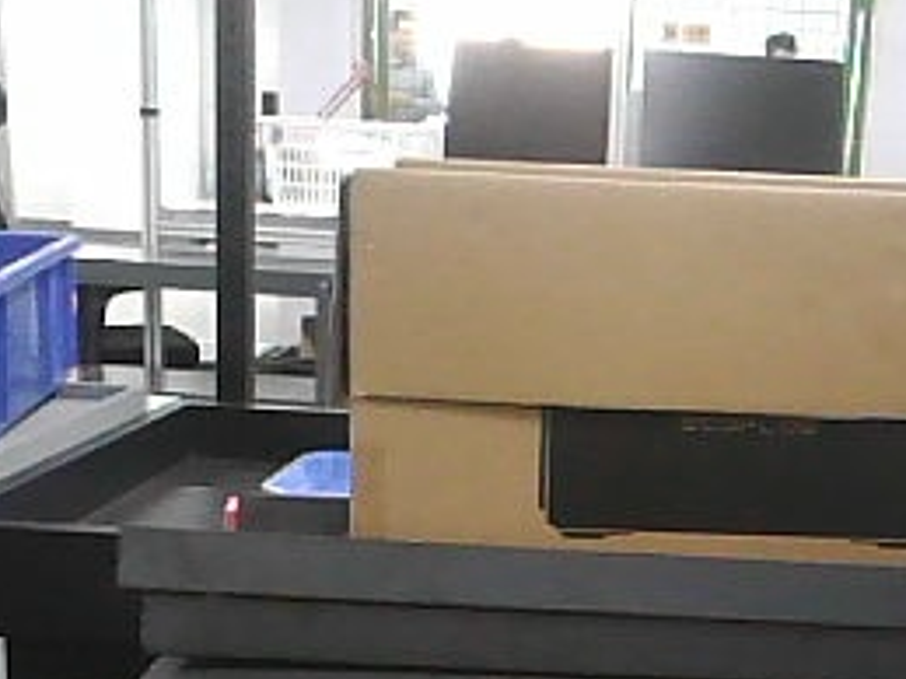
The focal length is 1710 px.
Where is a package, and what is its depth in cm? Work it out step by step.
Pixel: (603, 362)
Edge pixels: (731, 555), (750, 181)
Size in the image = √((750 − 731)² + (555 − 181)²) = 374 px
Actual size ≈ 22.1 cm
Distance = focal length × actual size / size in the image = 1710 × 22.1 / 374 = 101.0 cm
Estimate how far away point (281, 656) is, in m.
1.024
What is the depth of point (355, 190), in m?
0.957
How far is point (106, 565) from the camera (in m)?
1.427
